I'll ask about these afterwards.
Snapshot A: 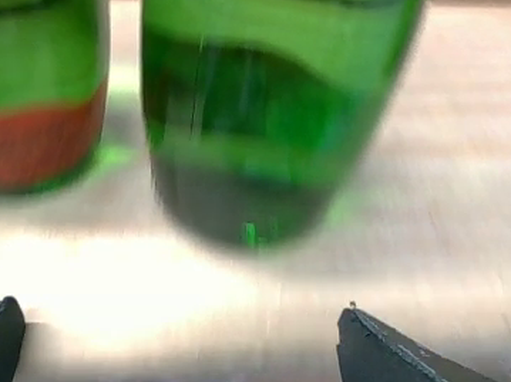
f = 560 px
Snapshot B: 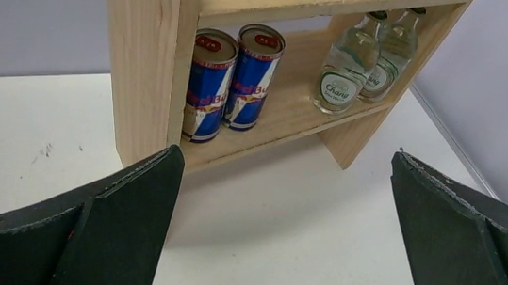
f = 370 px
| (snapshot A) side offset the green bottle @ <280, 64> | Right 24 millimeters |
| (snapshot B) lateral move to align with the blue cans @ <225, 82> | Left 72 millimeters |
